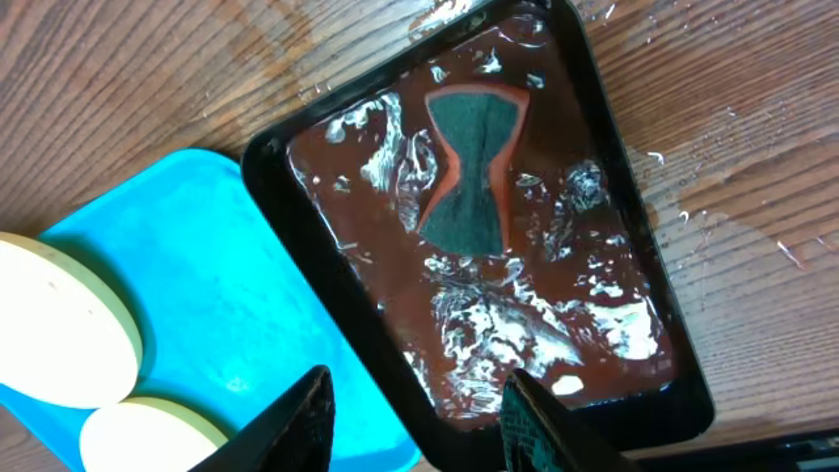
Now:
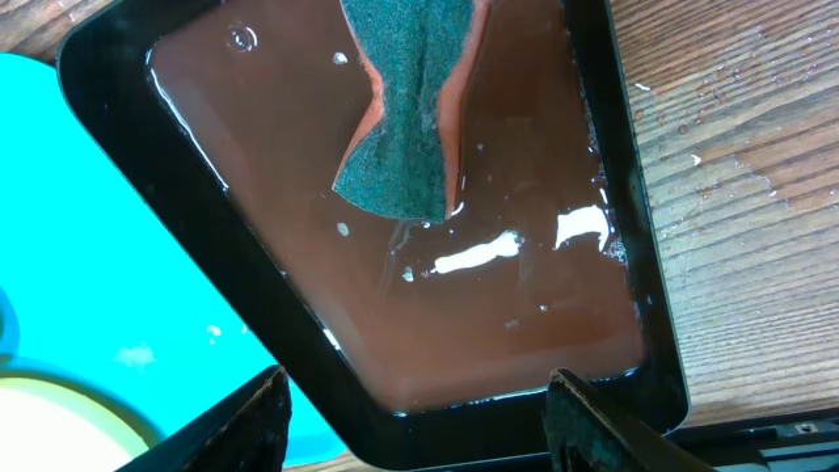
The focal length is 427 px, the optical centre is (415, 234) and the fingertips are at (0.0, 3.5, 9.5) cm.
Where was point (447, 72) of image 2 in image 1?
[498, 151]
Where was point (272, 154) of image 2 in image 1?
[370, 212]
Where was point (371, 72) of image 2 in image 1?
[450, 153]
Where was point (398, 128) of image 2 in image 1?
[469, 189]
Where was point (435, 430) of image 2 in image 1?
[494, 444]
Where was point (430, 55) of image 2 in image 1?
[488, 141]
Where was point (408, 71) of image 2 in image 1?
[475, 152]
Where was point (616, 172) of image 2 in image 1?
[630, 219]
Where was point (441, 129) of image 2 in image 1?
[494, 188]
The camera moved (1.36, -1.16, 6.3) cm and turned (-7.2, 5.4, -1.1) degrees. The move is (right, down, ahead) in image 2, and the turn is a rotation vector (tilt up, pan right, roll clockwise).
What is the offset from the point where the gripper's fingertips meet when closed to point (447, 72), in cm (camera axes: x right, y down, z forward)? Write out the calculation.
In image 1: (498, 151)
Lens distortion: small
Corrected for the turn = (498, 151) rotated by (7.2, -5.4, 1.1) degrees = (461, 96)
Shift in y = 96 - 72 = 24 px
Pixels from centre = 96 - 234 = -138 px
Depth = (focal length * move down - pixels from centre * move ahead) / shift = (427 * (-1.16) - (-138) * 6.3) / 24 = (-495.32 - (-869.4)) / 24 = 374.08 / 24 = 15.6 cm
Right of the camera = (x - centre x) * depth / focal length = (447 - 415) * 15.6 / 427 = 1.2 cm
Down from the camera = (y - centre y) * depth / focal length = (72 - 234) * 15.6 / 427 = -5.9 cm
Offset = (right, down, depth) - fingertips = (1.2, -5.9, 15.6) - (0.0, 3.5, 9.5) = (1.2, -9.4, 6.1) cm
Would the fingertips close on that exact spot? no
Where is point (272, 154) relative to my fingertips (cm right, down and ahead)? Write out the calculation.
In image 1: (370, 212)
Lens distortion: small
Corrected for the turn = (370, 212) rotated by (7.2, -5.4, 1.1) degrees = (329, 156)
Shift in x = 329 - 272 = 57 px
Pixels from centre = 329 - 415 = -86 px
Depth = (focal length * move right - pixels from centre * move ahead) / shift = (427 * 1.36 - (-86) * 6.3) / 57 = (580.72 - (-541.8)) / 57 = 1122.52 / 57 = 19.7 cm
Right of the camera = (x - centre x) * depth / focal length = (272 - 415) * 19.7 / 427 = -6.6 cm
Down from the camera = (y - centre y) * depth / focal length = (154 - 234) * 19.7 / 427 = -3.7 cm
Offset = (right, down, depth) - fingertips = (-6.6, -3.7, 19.7) - (0.0, 3.5, 9.5) = (-6.6, -7.2, 10.2) cm
Would the fingertips close on that exact spot? no
